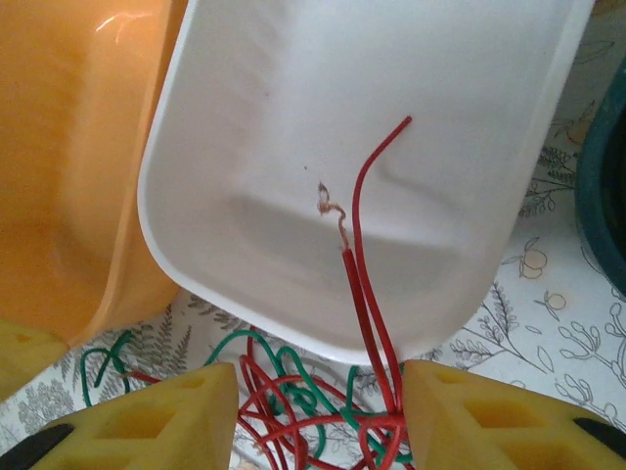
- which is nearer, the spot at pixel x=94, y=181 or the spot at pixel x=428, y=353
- The spot at pixel x=428, y=353 sits closer.
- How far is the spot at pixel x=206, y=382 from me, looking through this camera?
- 0.079 meters from the camera.
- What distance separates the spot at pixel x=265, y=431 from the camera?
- Looks like 0.220 meters.
